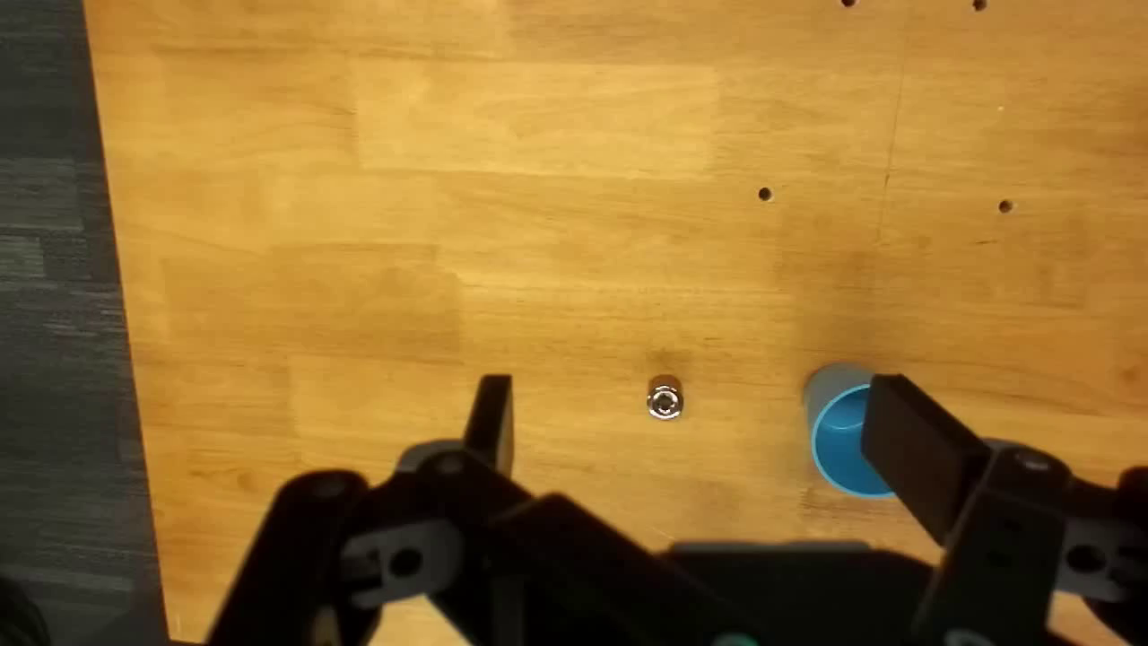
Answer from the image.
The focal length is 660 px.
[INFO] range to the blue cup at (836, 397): 16.0 in.
